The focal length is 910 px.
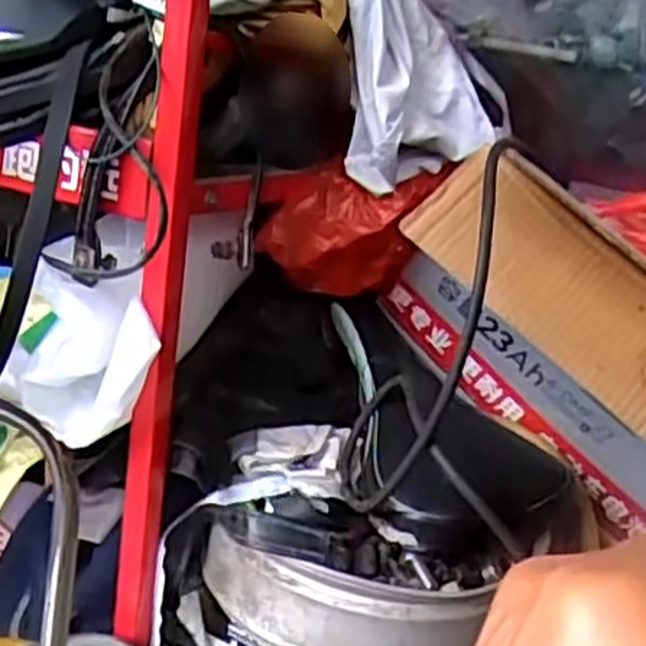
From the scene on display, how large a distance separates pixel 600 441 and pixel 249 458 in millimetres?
269

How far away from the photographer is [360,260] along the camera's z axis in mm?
730

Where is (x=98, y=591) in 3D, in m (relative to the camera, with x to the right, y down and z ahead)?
(-0.167, 0.200, 0.675)

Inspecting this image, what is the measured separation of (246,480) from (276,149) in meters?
0.25

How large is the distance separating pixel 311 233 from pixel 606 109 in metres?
0.39

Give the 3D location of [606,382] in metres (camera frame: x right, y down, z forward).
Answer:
(0.175, 0.036, 0.575)

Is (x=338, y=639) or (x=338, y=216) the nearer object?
(x=338, y=639)

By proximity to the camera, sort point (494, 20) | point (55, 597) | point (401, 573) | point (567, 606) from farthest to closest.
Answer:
point (494, 20), point (401, 573), point (55, 597), point (567, 606)

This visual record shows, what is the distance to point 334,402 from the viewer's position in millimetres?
752

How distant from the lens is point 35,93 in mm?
577

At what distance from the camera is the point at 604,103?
901 millimetres

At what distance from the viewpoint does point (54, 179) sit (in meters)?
0.59

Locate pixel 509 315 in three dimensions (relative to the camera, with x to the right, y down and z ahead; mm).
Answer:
(119, -5, 593)

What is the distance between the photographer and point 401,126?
627 mm

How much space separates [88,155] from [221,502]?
0.27 meters

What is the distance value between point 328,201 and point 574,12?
328 millimetres

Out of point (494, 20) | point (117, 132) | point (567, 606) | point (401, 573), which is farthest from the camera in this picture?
point (494, 20)

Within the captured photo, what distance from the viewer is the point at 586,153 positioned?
959 millimetres

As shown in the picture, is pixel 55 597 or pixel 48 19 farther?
pixel 48 19

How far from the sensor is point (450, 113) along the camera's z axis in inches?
25.88

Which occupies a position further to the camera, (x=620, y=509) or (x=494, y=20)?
(x=494, y=20)

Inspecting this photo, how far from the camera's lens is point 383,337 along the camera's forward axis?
2.490 ft

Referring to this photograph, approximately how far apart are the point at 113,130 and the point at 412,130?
20.7 centimetres
